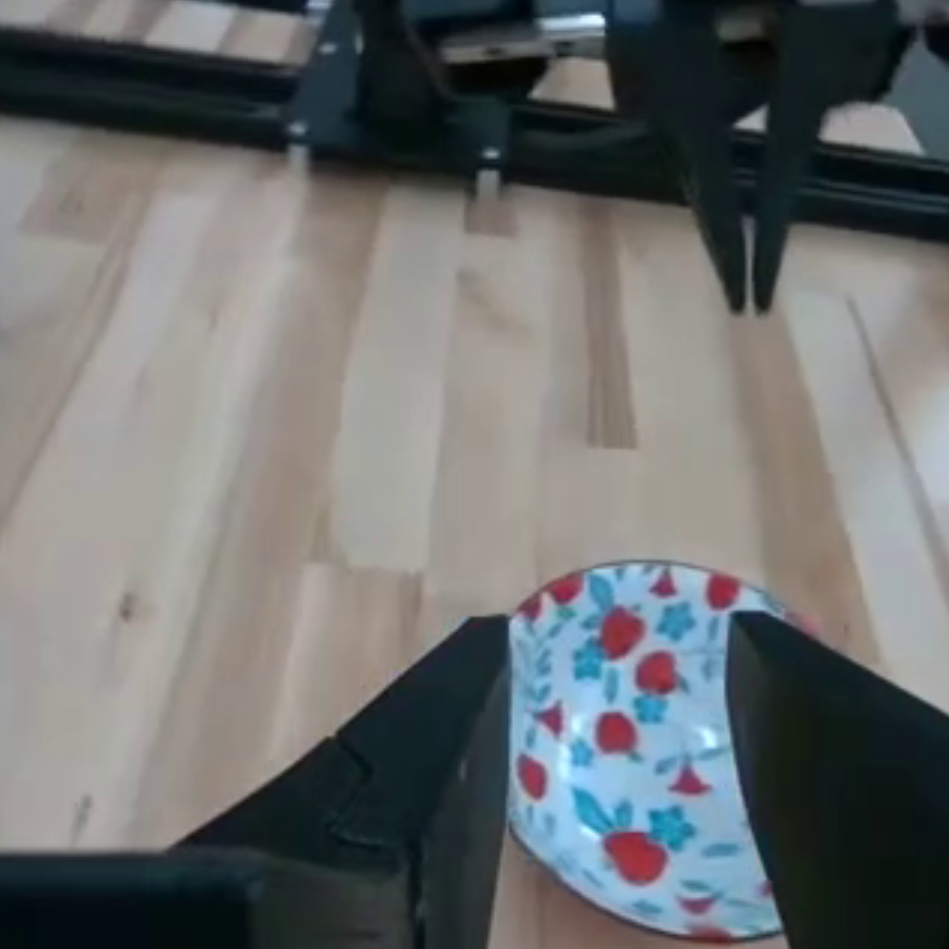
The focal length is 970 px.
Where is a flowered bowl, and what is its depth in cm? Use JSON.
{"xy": [624, 803], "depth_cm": 30.8}
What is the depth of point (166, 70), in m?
0.575
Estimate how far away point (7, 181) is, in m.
0.503
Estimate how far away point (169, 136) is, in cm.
55.5
